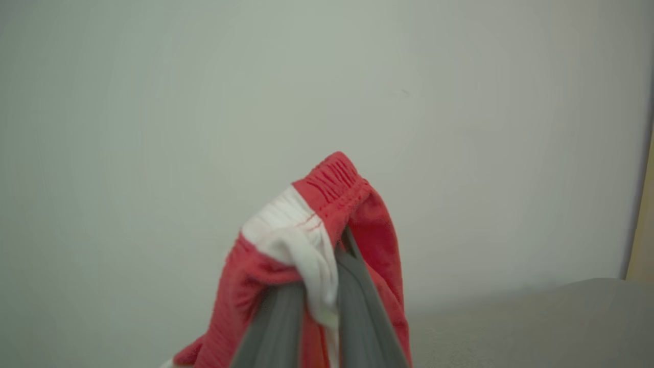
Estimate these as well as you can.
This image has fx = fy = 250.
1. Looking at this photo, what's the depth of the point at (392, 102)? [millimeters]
578
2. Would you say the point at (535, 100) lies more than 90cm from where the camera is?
Nope.
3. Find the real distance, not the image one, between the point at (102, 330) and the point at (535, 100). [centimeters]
120.3
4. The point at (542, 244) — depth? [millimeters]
721
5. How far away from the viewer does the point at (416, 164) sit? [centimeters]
60.9
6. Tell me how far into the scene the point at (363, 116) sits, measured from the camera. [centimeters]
57.2
